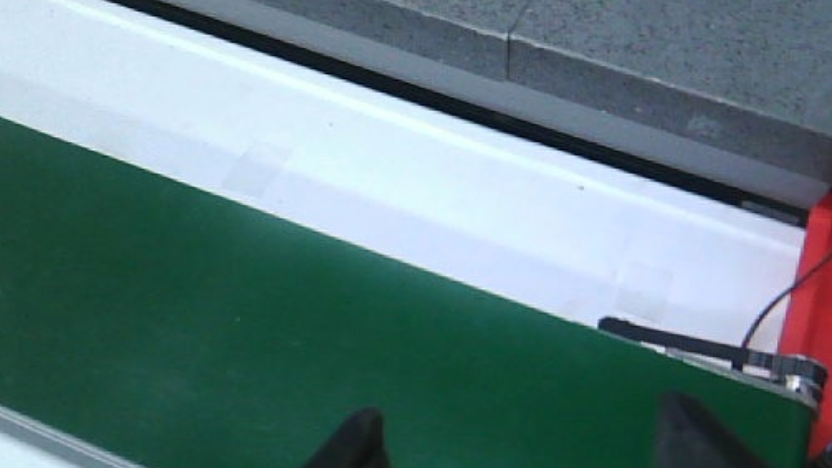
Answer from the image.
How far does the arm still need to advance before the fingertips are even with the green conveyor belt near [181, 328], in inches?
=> 10.7 in forward.
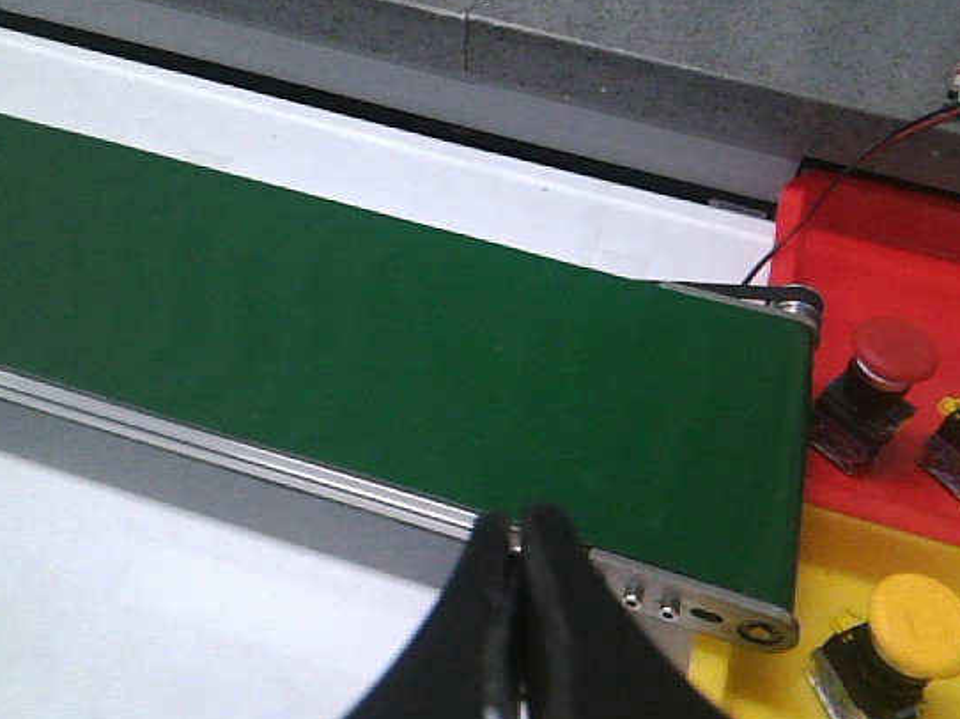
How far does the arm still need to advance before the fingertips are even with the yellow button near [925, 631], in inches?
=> 6.0 in forward.
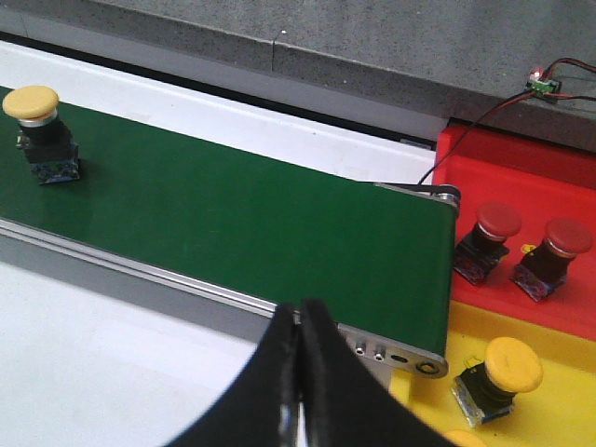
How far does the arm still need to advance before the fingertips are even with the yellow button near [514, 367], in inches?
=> 5.9 in forward.
